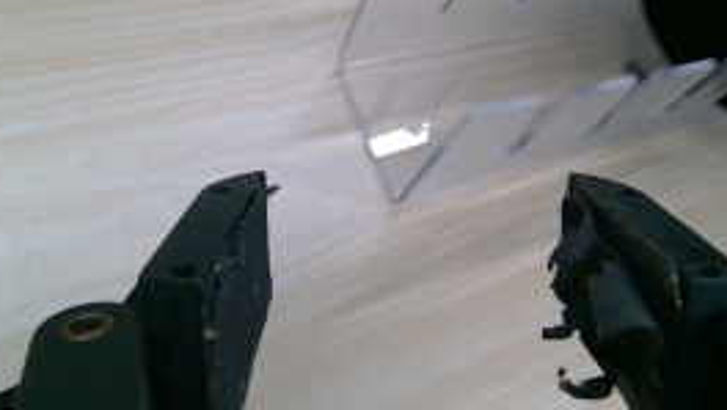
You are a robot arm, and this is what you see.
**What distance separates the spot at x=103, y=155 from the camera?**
20.6 centimeters.

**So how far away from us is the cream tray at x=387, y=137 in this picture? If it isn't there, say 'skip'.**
skip

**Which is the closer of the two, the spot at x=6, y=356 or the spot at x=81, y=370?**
The spot at x=81, y=370.

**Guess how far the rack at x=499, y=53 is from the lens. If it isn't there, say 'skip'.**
27.5 centimeters.

